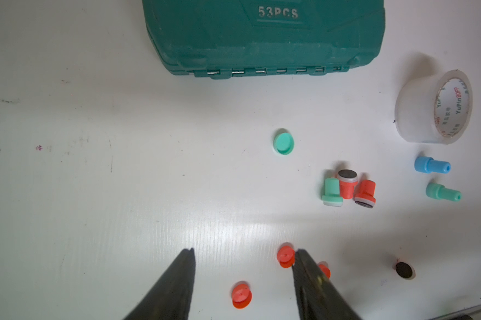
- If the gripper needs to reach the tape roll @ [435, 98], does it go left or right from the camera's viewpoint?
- right
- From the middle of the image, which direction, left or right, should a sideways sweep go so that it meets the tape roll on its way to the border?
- right
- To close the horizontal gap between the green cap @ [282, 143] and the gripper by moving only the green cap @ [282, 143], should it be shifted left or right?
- left
